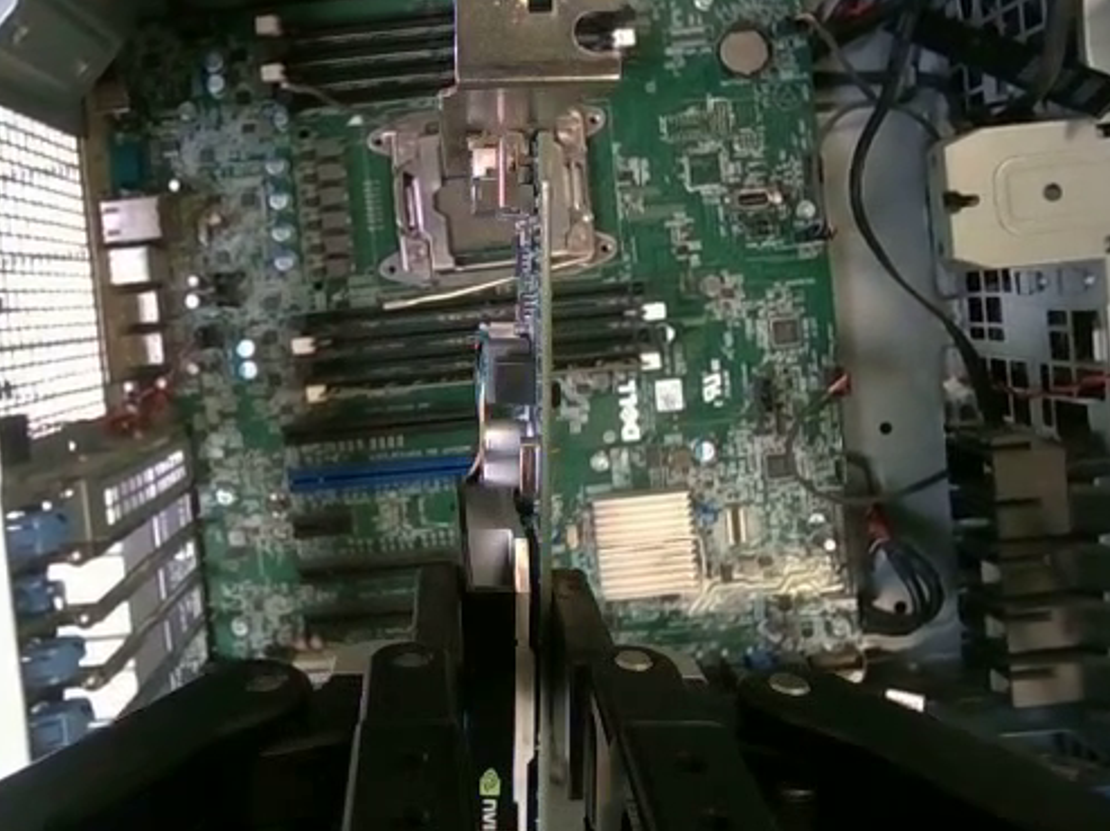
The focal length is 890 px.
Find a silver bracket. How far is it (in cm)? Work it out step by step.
Location: (1041, 190)
Endpoints: (1041, 122), (1052, 261)
Span in the image = √((1052 − 1041)² + (261 − 122)²) = 139 px
Physical span ≈ 4.8 cm
Depth = focal length × physical span / span in the image = 890 × 4.8 / 139 = 30.7 cm
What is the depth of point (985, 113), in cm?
35.5
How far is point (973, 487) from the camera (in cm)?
32.5
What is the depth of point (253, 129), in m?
0.39
